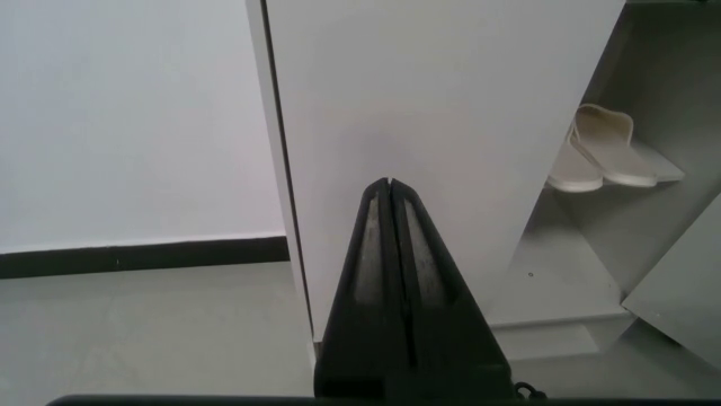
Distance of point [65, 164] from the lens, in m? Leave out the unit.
0.617
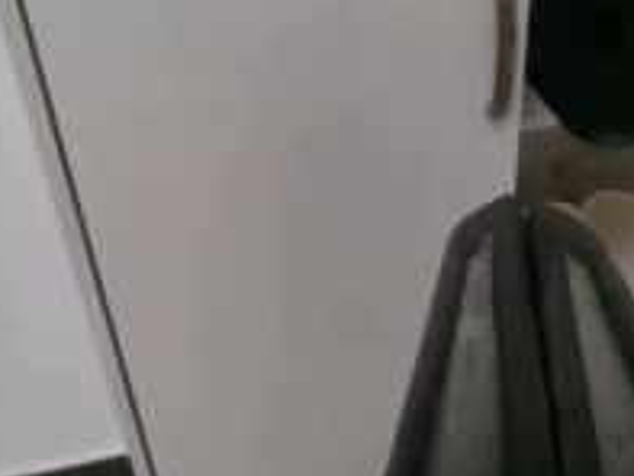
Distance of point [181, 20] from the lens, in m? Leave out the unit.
0.513
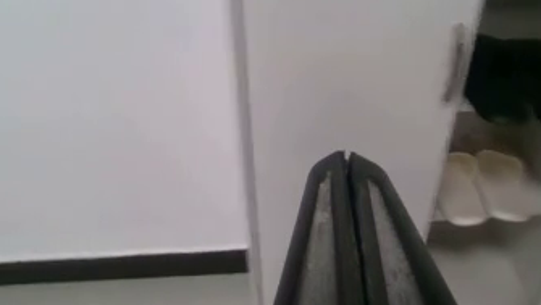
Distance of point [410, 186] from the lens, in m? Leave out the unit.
0.700
